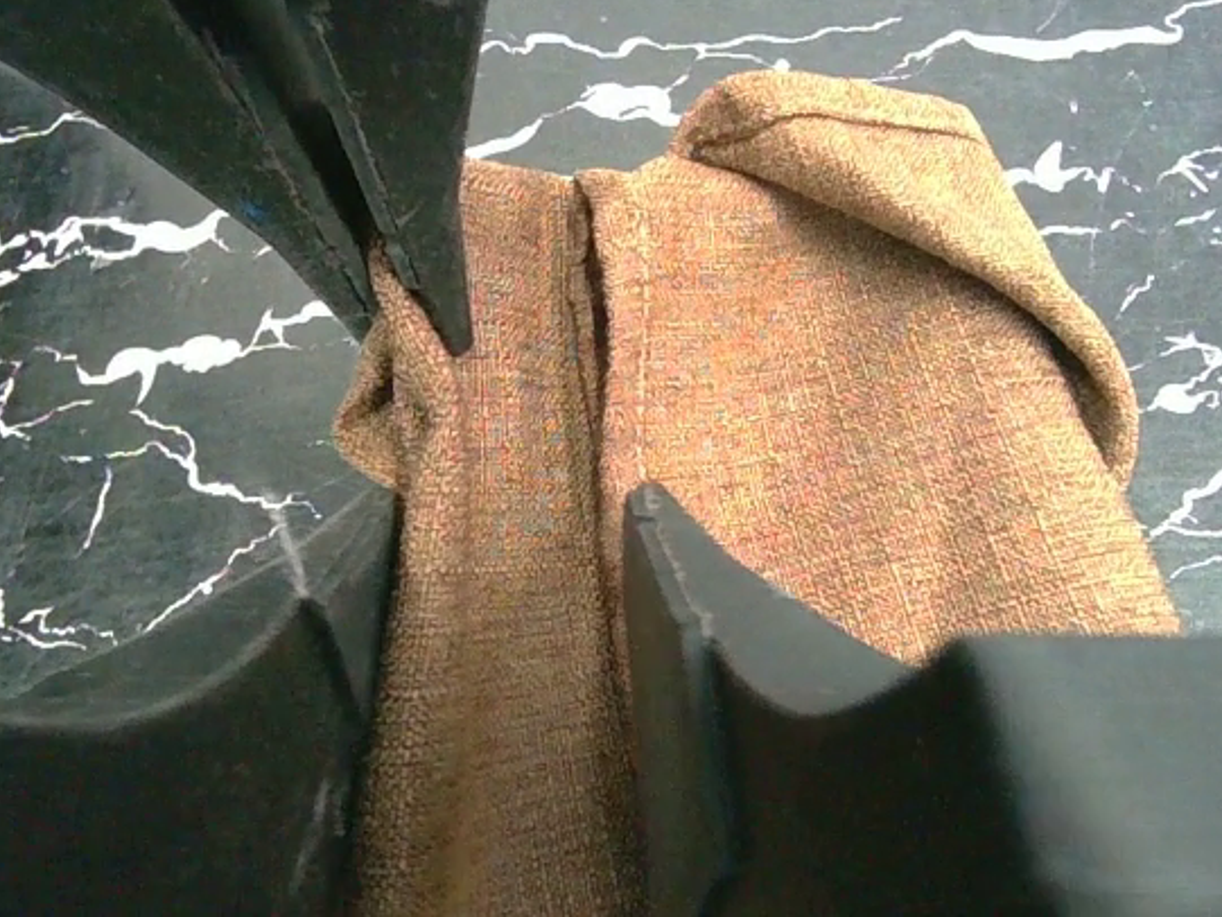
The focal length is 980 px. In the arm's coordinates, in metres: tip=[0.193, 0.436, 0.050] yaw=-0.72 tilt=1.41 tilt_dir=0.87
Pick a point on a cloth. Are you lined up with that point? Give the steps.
Cloth: pixel (789, 335)
Where the gripper would land, going straight down: (510, 500)
Offset right in the image: about 0.048 m
Offset up in the image: about 0.035 m
Image right, in the arm's axes = (cos(yaw), sin(yaw)) = (cos(-0.72), sin(-0.72)) = (0.752, -0.659)
Image up, in the arm's axes = (-sin(yaw), cos(yaw)) = (0.659, 0.752)
Move = offset right * image right + offset up * image up = 0.048 * (0.752, -0.659) + 0.035 * (0.659, 0.752) = (0.059, -0.005) m
New position = tip + move = (0.193, 0.436) + (0.059, -0.005) = (0.252, 0.431) m
Length of the move = sqrt(0.059^2 + (-0.005)^2) = 0.059 m
Lined up (within 0.02 m)? 0.059 >= 0.02, so no
